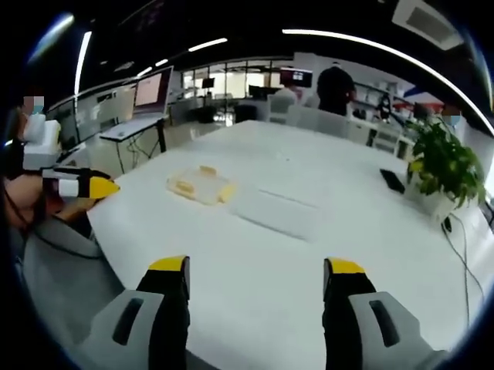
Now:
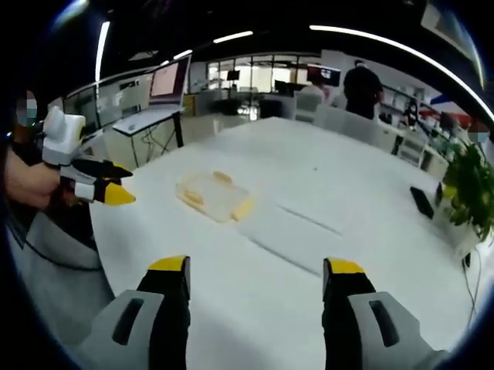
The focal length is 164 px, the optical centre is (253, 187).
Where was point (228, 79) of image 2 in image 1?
[203, 86]
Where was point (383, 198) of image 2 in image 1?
[355, 179]
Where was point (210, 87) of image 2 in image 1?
[185, 96]
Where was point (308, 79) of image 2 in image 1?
[281, 82]
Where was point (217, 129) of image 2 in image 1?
[194, 136]
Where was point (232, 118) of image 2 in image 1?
[208, 125]
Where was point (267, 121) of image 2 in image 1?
[243, 124]
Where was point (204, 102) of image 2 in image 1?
[180, 111]
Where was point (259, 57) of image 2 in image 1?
[233, 63]
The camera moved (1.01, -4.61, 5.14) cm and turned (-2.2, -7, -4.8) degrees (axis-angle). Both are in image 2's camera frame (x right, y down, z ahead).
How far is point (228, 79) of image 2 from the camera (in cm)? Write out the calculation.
In image 1: (203, 86)
Lens distortion: too large to triangulate
Estimated depth: about 429.9 cm
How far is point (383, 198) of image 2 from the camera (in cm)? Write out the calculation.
In image 1: (355, 179)
Lens distortion: too large to triangulate
Estimated depth: about 37.4 cm
